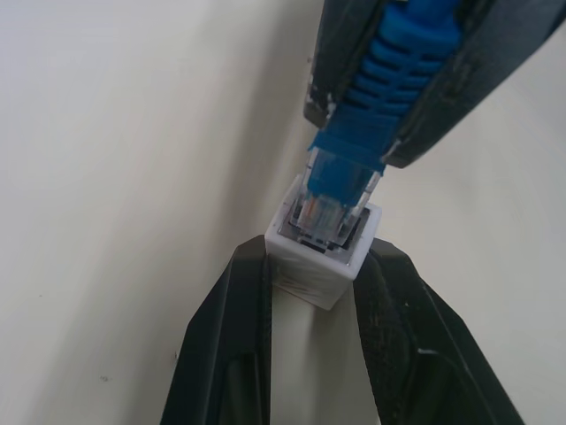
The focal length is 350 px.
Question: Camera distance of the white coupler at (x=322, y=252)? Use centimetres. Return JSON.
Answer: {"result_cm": 7.6}

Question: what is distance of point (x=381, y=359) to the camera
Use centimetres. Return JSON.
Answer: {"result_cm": 6.9}

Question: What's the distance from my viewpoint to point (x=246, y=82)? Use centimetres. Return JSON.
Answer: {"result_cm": 13.5}

